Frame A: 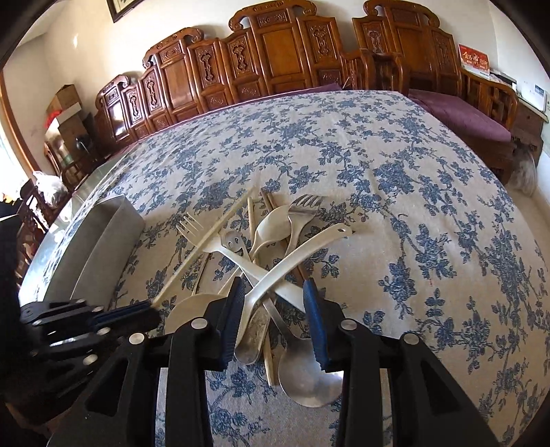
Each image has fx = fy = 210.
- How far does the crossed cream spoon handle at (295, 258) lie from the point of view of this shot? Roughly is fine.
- 6 in
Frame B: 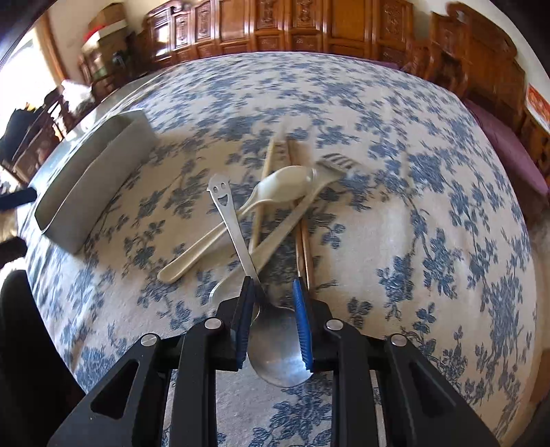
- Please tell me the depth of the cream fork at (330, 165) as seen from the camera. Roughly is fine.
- 7 in
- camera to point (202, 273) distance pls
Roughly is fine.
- 6 in
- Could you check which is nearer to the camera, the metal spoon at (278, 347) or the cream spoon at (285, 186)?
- the metal spoon
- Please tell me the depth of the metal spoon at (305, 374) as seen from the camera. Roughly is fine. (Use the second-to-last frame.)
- 4 in
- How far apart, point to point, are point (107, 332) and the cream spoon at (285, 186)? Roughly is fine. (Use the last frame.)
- 8 in
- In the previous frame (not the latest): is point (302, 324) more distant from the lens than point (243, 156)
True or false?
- false
